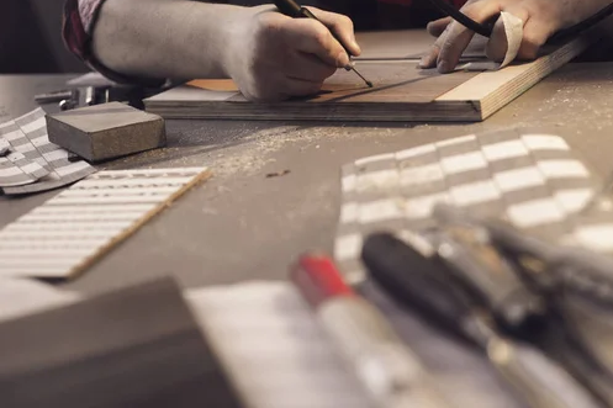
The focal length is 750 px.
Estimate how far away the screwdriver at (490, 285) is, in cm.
35.6
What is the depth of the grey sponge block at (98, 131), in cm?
78.1
